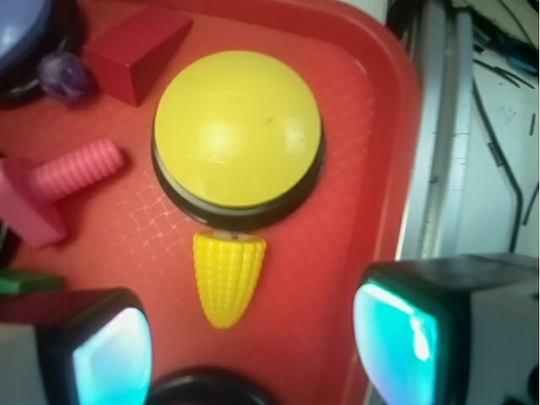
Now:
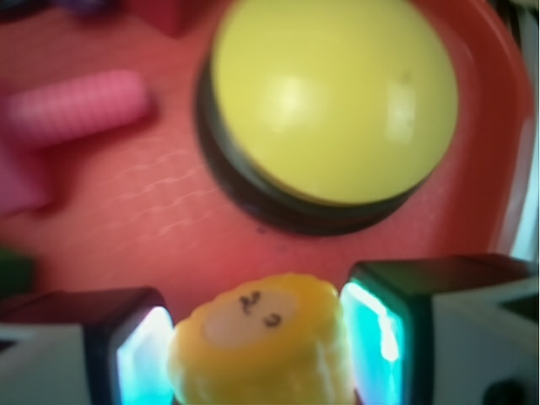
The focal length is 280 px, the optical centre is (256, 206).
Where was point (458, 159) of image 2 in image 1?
[361, 155]
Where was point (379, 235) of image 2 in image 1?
[302, 223]
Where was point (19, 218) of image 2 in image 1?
[47, 249]
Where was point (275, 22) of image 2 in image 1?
[185, 97]
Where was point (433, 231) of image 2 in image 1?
[346, 214]
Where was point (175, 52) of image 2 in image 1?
[137, 117]
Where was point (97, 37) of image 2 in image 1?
[82, 115]
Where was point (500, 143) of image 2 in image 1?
[390, 136]
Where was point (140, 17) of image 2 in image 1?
[110, 96]
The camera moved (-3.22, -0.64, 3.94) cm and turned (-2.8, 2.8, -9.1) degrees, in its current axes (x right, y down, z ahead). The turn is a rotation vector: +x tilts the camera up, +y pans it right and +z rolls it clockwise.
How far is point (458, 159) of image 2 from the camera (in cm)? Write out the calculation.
In image 1: (361, 155)
Lens distortion: too large to triangulate
Depth by eye ≈ 11.5 cm
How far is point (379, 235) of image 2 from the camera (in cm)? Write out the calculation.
In image 1: (302, 223)
Lens distortion: small
Corrected for the turn = (302, 223) rotated by (2.8, -2.8, 9.1) degrees = (286, 215)
Parallax in x = 286 - 379 = -93 px
Pixels from centre = 286 - 256 = 30 px
Depth = (focal length * move right - pixels from centre * move ahead) / parallax = (280 * (-3.22) - 30 * 3.94) / (-93) = (-901.6 - 118.2) / (-93) = -1019.8 / (-93) = 11.0 cm
